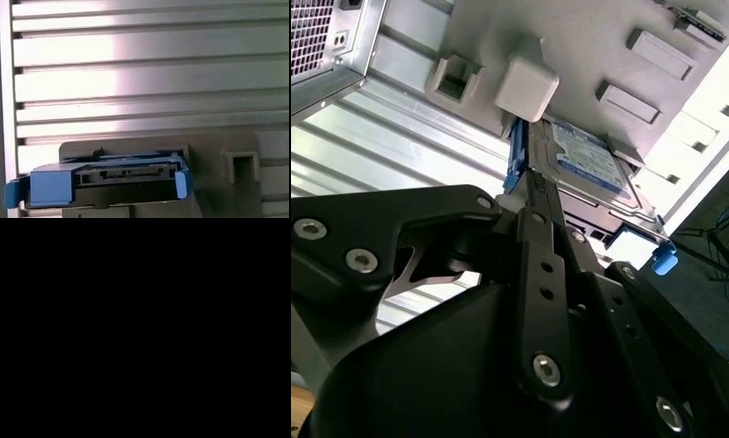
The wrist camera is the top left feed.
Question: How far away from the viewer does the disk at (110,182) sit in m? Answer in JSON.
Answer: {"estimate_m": 0.211}

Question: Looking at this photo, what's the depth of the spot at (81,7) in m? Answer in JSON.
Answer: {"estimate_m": 0.379}

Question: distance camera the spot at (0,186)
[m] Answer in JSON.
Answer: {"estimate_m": 0.376}

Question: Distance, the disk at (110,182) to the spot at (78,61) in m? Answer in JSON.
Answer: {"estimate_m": 0.200}

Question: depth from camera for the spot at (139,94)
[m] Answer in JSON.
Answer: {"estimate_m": 0.369}

